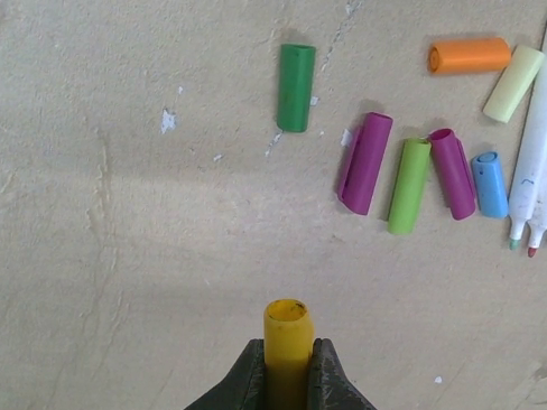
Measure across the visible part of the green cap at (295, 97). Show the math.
Real size ≈ 3.0 cm
Edge pixels: (293, 132), (298, 45)
Apparent size = √((298 - 293)² + (132 - 45)²) = 87 px
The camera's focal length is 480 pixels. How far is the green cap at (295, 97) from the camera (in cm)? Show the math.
Depth = focal length · real size / apparent size = 480 · 3.0 / 87 = 16.6 cm
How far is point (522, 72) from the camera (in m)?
0.196
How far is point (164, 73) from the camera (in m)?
0.171
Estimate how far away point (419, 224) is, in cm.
23.2
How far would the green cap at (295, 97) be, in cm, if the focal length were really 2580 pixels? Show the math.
Depth = focal length · real size / apparent size = 2580 · 3.0 / 87 = 89.0 cm
